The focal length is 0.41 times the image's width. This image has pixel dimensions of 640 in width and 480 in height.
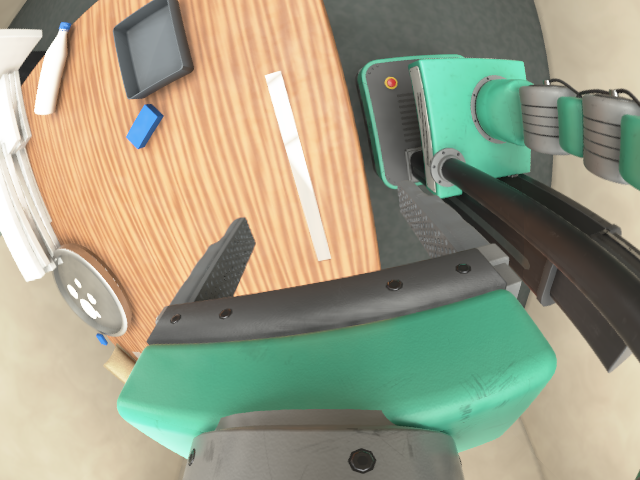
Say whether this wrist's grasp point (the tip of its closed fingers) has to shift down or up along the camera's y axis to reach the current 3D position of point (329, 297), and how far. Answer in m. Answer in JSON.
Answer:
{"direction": "down", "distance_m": 0.035}

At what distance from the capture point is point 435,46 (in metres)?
0.901

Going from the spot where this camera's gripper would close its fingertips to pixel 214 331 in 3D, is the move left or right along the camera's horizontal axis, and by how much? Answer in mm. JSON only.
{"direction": "left", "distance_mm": 33}

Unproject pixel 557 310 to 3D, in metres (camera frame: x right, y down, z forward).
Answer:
(1.704, 0.506, 1.265)

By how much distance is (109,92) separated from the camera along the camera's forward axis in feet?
1.238

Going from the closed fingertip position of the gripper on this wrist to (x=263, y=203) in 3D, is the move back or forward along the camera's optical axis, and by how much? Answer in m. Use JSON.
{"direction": "forward", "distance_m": 0.331}

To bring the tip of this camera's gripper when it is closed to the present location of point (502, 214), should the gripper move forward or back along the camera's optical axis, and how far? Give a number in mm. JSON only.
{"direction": "forward", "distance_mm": 120}

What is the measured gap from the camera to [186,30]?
337 millimetres

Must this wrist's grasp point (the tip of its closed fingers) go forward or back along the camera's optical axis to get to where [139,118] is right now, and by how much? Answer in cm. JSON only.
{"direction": "forward", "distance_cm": 20.9}

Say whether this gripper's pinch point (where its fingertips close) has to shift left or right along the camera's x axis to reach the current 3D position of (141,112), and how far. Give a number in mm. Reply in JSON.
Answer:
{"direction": "left", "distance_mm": 357}

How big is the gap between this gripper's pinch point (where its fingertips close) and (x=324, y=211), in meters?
0.341

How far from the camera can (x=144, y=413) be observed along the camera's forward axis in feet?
0.143

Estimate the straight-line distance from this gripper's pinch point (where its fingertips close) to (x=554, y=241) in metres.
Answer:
0.257

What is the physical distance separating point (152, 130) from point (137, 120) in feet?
0.135

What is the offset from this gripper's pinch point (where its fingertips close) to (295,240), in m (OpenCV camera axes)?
(-0.055, 0.020, 0.371)

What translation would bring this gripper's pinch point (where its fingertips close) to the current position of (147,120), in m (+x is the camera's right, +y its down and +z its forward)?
(-0.343, -0.218, 0.213)

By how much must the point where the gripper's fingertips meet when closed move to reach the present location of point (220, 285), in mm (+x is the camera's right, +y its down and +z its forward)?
(-55, 43, -56)

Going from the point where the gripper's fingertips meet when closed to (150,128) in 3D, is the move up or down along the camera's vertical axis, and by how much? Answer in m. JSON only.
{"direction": "up", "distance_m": 0.203}

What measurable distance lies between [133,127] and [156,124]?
2.10 inches

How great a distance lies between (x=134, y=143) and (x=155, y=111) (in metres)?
0.082
